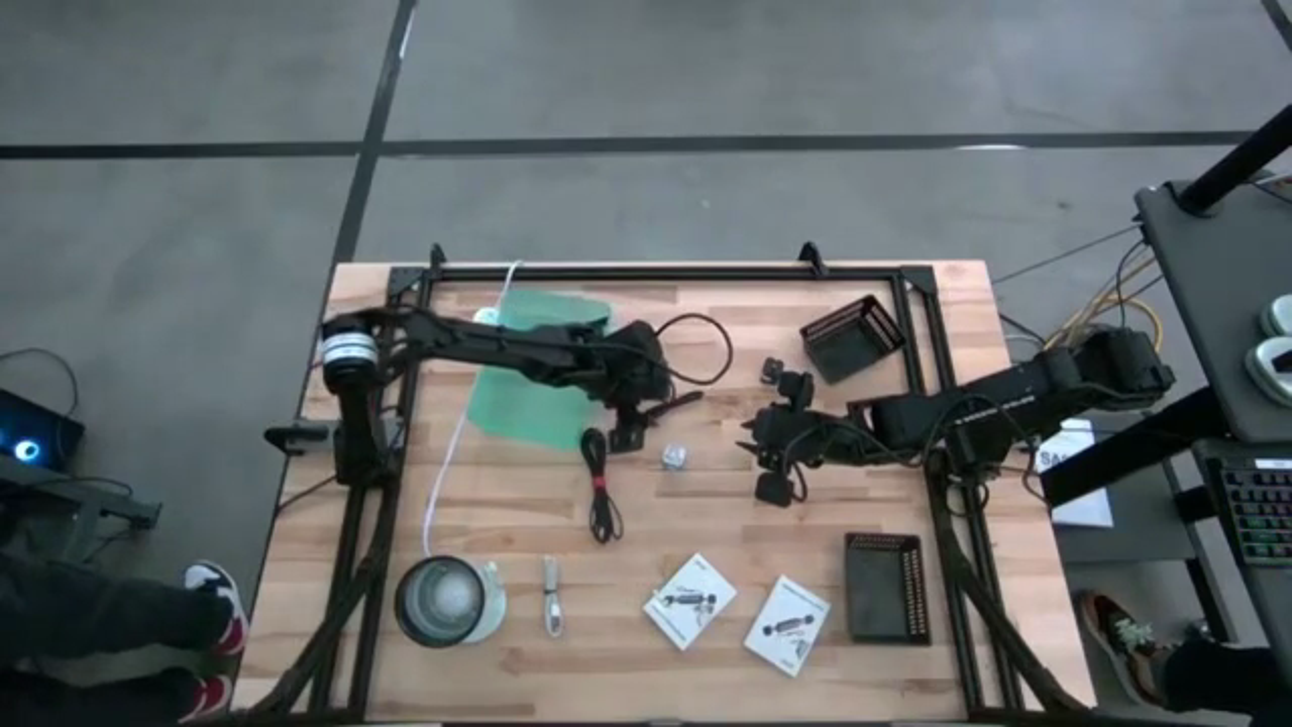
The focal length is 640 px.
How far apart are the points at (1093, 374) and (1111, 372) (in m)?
0.024
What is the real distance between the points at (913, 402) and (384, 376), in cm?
61.3
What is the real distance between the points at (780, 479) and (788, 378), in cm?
14.3
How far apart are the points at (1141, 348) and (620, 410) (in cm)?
64.0
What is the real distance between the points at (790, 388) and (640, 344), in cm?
22.8
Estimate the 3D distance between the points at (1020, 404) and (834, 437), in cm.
20.3
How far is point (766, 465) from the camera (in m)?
0.906
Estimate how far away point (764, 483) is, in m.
0.878
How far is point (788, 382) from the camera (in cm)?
91.2
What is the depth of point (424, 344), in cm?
70.4
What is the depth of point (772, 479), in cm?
87.6
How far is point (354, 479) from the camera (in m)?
0.942
